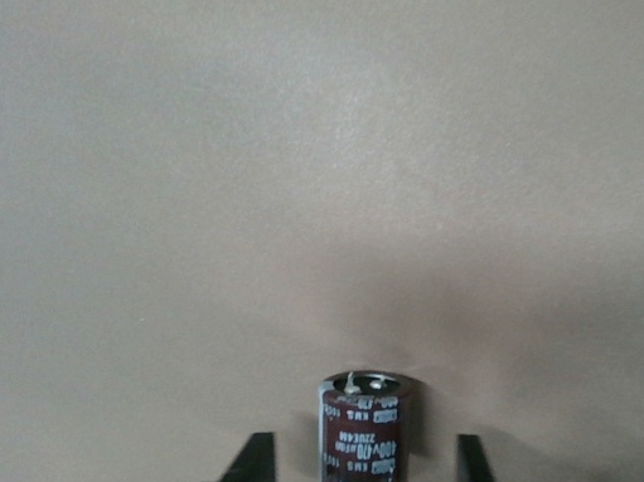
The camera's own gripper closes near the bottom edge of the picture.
### Does pointing the jaws straight at the capacitor require an upward or a downward shift in the gripper camera image?
A) up
B) down
A) up

### From the camera, how far is the capacitor?
A) 144 millimetres
B) 262 millimetres
A) 144 millimetres

